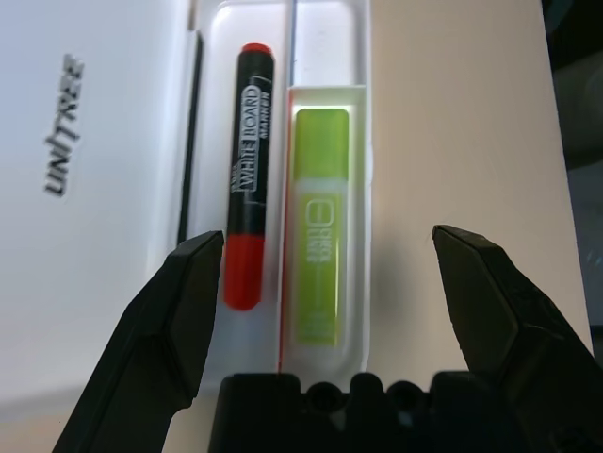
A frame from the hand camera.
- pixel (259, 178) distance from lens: 17 centimetres.
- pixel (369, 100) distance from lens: 18 centimetres.
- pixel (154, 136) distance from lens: 17 centimetres.
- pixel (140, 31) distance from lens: 16 centimetres.
